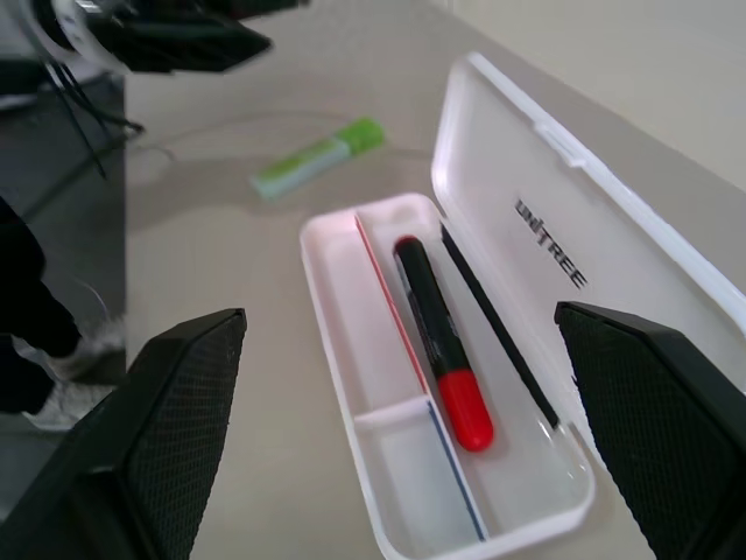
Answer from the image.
Q: width of the red marker at (447, 356)? Reply in plain English.
A: Around 17 millimetres, I'd say.
Q: When you look at this picture and think about how far things are from the camera, which would you say is nearer, the case at (548, 228) or the lime-green marker at (361, 137)? Reply in plain English.
A: The case is the nearer one.
